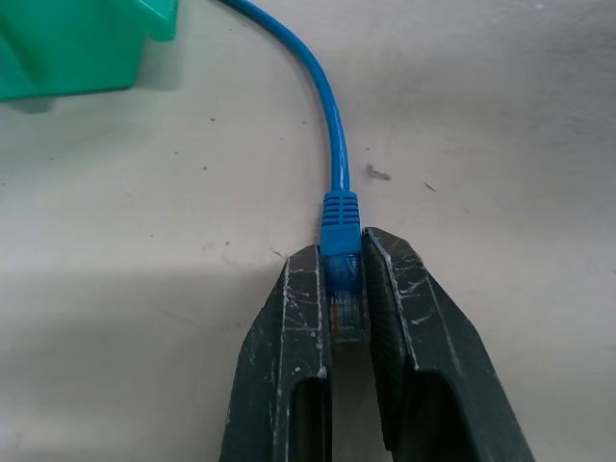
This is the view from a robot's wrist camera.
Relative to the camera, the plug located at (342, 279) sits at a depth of 89mm.
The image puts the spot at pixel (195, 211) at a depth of 114mm.
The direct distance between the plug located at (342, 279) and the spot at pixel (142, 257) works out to 59mm.
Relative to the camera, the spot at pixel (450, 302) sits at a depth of 68mm.
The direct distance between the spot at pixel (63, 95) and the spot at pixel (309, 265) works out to 126mm.
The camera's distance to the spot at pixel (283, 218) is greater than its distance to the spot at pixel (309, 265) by 30mm.
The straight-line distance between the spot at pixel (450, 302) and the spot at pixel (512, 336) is 36mm.
